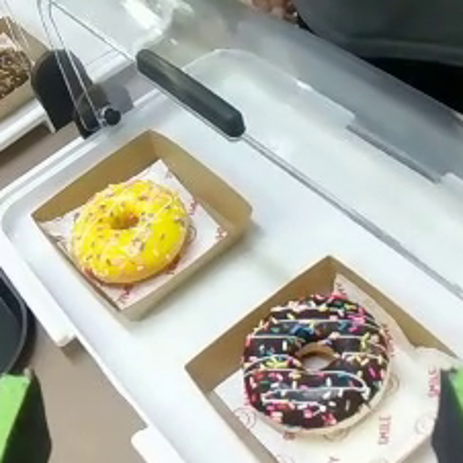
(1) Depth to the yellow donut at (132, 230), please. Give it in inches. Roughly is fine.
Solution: 22 inches.
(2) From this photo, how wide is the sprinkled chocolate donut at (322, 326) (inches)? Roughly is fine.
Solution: 4 inches.
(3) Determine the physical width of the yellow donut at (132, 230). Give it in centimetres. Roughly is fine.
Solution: 9 centimetres.
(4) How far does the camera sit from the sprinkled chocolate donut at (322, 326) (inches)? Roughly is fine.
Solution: 18 inches.
